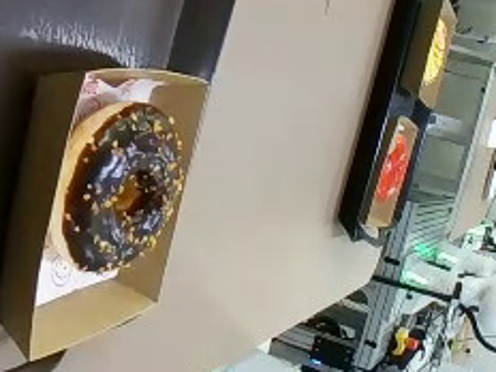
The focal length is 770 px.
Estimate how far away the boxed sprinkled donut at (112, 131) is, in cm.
40.1
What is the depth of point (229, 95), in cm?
56.7
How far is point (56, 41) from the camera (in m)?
0.361
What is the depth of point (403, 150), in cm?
102.2
